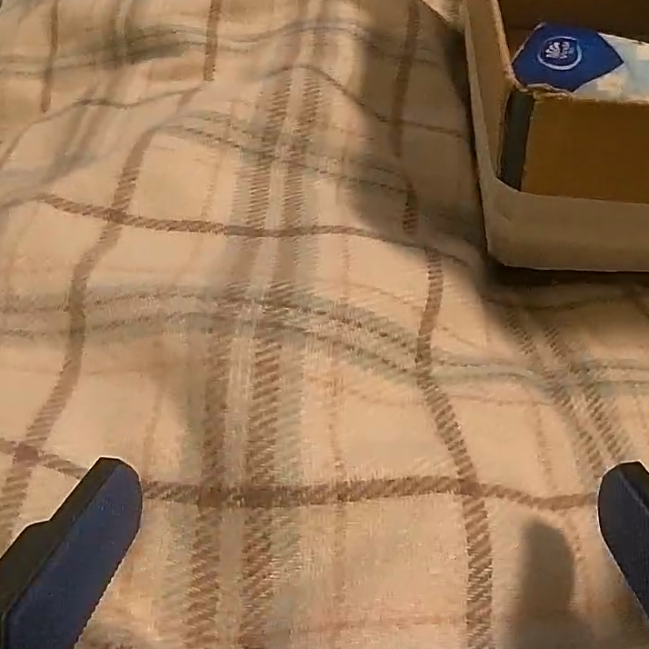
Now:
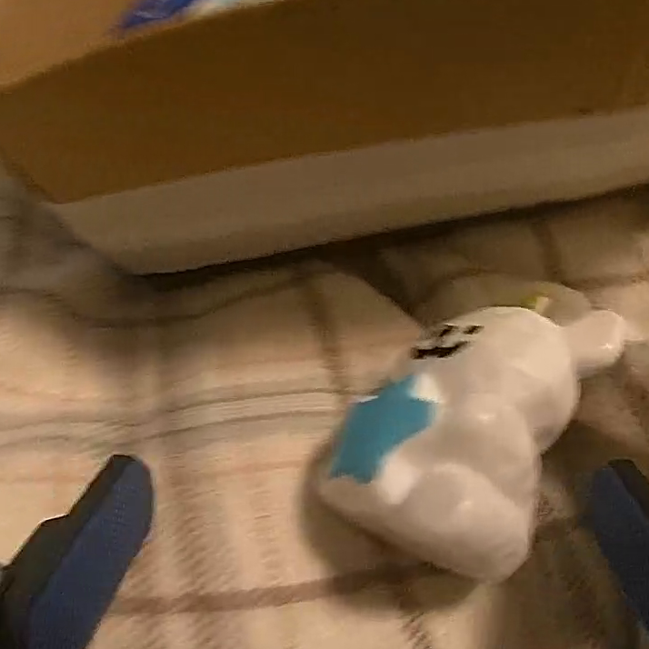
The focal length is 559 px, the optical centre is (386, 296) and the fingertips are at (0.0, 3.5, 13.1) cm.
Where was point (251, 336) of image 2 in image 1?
[611, 327]
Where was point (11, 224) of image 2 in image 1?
[401, 195]
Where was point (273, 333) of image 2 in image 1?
[626, 327]
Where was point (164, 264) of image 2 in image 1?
[542, 262]
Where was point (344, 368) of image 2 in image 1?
out of view
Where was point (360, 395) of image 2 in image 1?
out of view
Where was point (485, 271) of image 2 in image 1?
out of view
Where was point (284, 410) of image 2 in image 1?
out of view
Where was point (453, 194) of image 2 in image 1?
out of view
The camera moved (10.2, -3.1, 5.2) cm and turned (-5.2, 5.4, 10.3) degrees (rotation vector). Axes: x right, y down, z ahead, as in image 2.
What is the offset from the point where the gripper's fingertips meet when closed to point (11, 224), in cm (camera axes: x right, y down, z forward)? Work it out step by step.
Same point in image 1: (401, 195)
Lens distortion: too large to triangulate
Estimated depth: about 15.4 cm
Right of the camera: about -12.5 cm
Down from the camera: about -2.4 cm
Offset = (right, down, depth) - fingertips = (-12.5, -2.4, 15.4) - (0.0, 3.5, 13.1) = (-12.5, -5.9, 2.3) cm
Between the fingers? no
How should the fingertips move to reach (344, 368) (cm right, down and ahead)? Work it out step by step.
Same point in image 1: out of view, so can't triangulate
Estimated depth: about 14.4 cm
Right of the camera = (x - centre x) * depth / focal length = (344 - 386) * 14.4 / 559 = -1.1 cm
Down from the camera = (y - centre y) * depth / focal length = (368 - 296) * 14.4 / 559 = 1.9 cm
Offset = (right, down, depth) - fingertips = (-1.1, 1.9, 14.4) - (0.0, 3.5, 13.1) = (-1.1, -1.6, 1.3) cm
Between the fingers? no
